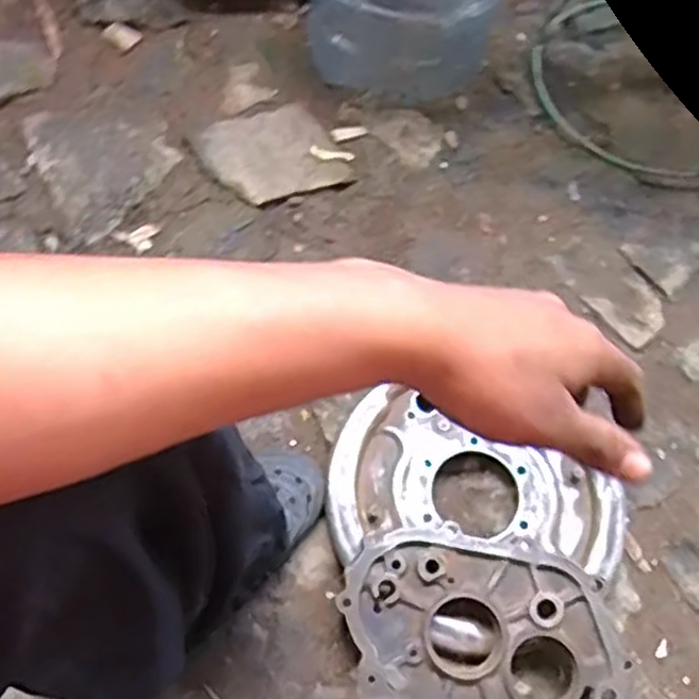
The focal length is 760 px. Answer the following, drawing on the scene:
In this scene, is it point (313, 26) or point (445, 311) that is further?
point (313, 26)

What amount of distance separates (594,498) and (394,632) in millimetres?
248

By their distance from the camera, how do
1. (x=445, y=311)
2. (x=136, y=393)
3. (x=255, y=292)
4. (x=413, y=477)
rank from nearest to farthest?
(x=136, y=393) < (x=255, y=292) < (x=445, y=311) < (x=413, y=477)

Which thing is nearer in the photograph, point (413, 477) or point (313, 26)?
point (413, 477)

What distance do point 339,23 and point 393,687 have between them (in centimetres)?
81.6

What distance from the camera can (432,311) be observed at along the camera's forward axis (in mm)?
305

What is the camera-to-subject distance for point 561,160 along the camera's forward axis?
1030 millimetres

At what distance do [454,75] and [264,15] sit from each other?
0.298 m

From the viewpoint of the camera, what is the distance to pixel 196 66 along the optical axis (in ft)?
3.377

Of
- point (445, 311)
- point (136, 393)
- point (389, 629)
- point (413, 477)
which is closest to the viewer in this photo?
point (136, 393)

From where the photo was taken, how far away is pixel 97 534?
290 millimetres

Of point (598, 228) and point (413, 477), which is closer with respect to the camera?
point (413, 477)

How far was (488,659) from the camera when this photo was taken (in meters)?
0.712

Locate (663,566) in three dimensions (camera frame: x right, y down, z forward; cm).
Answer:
(33.2, 23.0, 81.9)

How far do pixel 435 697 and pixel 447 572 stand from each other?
0.108 m

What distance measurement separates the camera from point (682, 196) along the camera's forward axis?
1022 mm

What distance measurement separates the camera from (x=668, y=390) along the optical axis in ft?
2.967

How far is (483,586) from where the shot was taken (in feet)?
2.370

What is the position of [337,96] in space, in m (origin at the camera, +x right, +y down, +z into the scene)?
(-0.017, -0.350, 1.044)

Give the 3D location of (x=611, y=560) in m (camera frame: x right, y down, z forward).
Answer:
(0.256, 0.206, 0.756)

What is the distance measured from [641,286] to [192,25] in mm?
712

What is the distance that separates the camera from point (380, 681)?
2.240 feet

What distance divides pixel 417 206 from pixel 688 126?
1.365 ft
